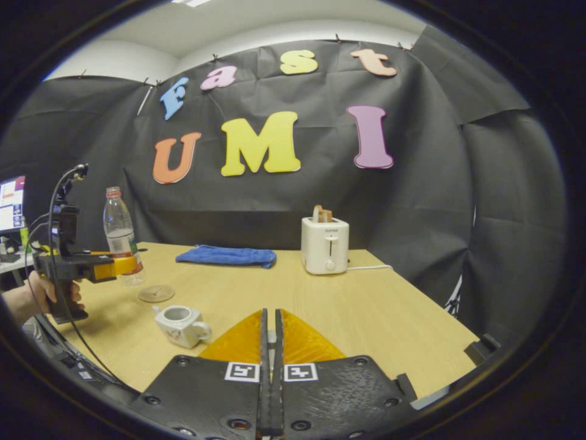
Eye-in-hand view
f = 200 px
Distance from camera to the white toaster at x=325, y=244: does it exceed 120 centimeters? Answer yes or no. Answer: no
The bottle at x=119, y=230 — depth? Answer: 21.7 centimeters
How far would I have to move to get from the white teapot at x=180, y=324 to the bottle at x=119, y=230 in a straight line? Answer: 19.3 centimeters
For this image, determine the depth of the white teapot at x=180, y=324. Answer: 19.0 centimeters
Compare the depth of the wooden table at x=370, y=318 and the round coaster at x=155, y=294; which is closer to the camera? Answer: the wooden table
